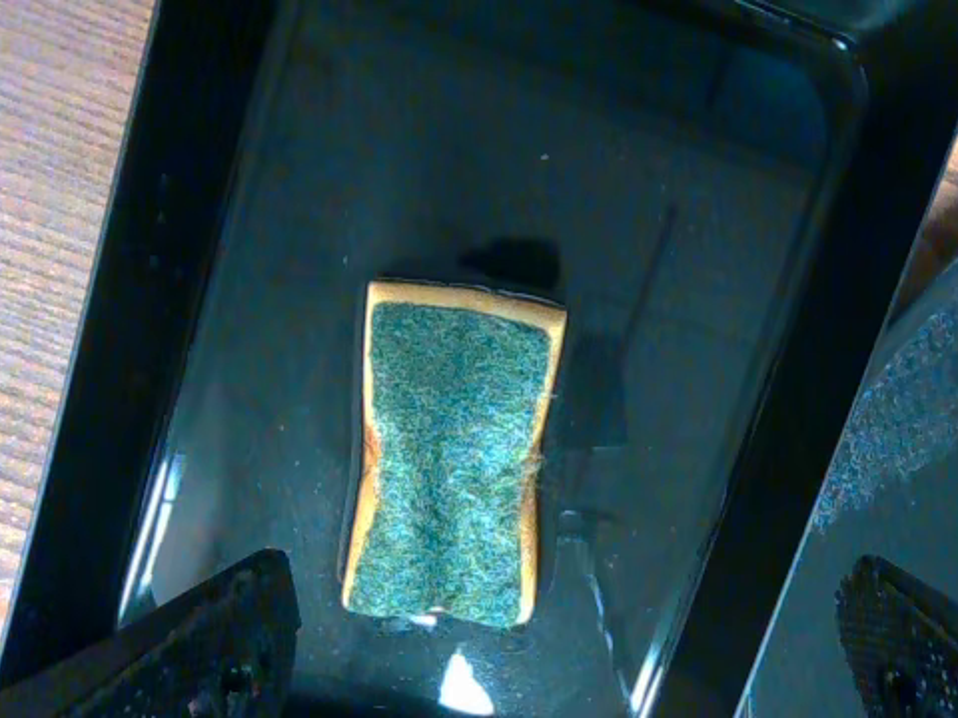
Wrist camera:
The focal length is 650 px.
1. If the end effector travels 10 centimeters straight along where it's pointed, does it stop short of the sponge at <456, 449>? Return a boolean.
False
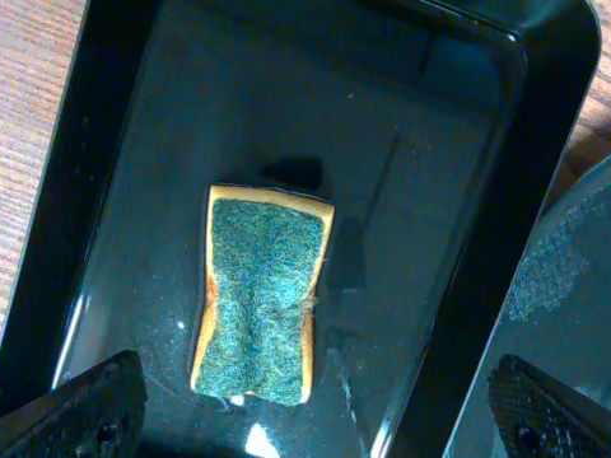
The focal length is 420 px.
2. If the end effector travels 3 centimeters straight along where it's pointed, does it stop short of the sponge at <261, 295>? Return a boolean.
True
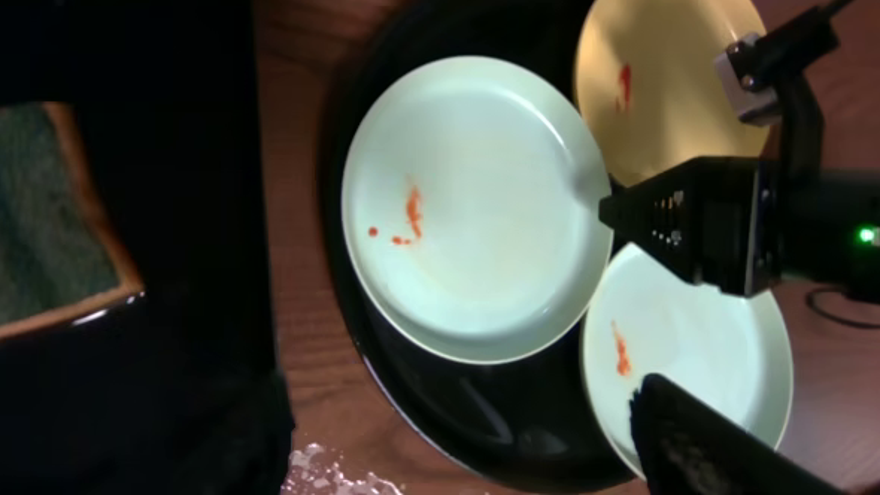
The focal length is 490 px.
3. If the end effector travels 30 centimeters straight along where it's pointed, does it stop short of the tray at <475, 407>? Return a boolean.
False
